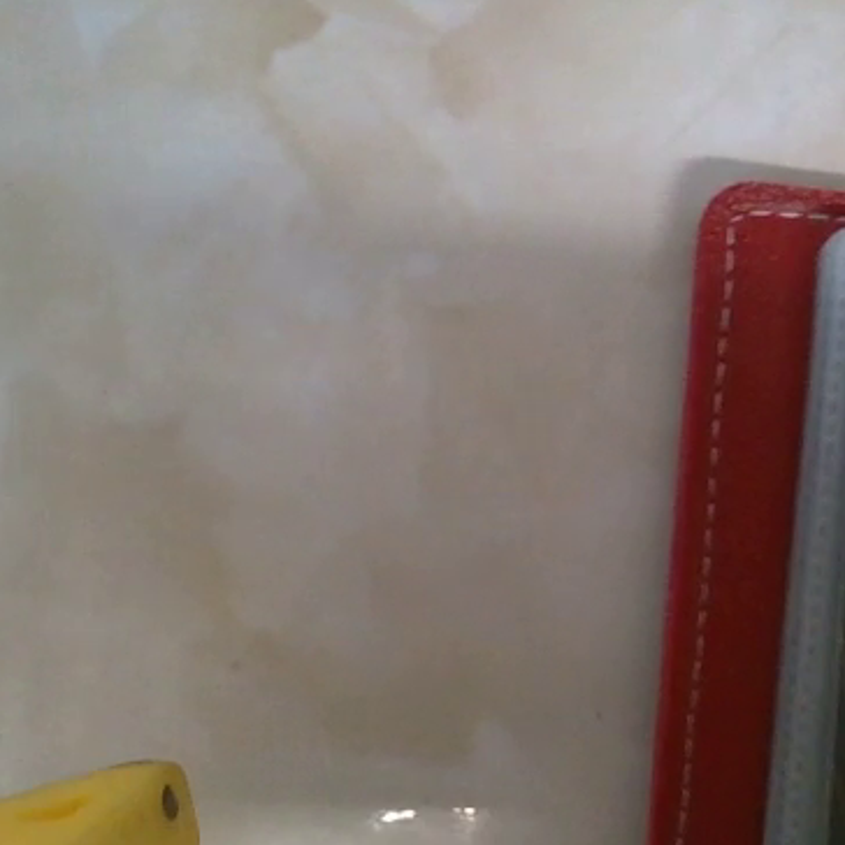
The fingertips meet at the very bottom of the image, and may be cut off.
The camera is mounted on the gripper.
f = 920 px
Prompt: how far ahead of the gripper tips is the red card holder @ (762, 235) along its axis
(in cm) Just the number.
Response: 3.0

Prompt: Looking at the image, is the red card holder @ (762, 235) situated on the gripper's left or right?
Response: right

